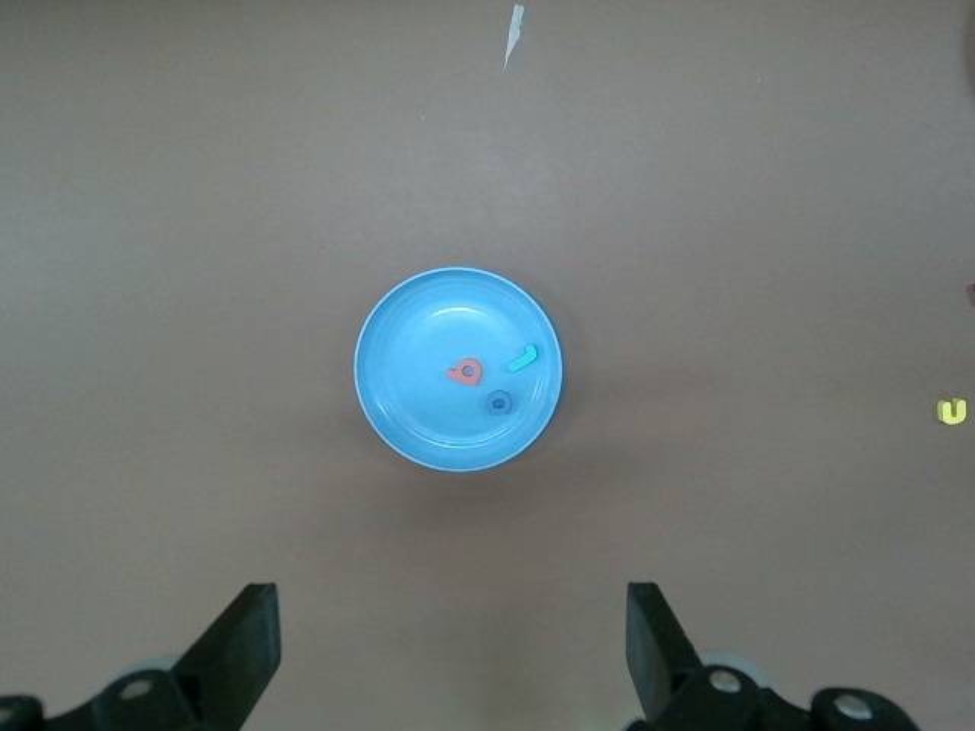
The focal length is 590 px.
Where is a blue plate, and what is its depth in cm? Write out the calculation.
Position in the image: (459, 357)
Edge pixels: (355, 370), (561, 370)
Size in the image = 561 − 355 = 206 px
Real size ≈ 19.6 cm
Depth = focal length × real size ÷ size in the image = 590 × 19.6 ÷ 206 = 56.1 cm
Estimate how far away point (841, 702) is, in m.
0.097
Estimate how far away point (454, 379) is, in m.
0.580
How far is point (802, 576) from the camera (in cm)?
62.1
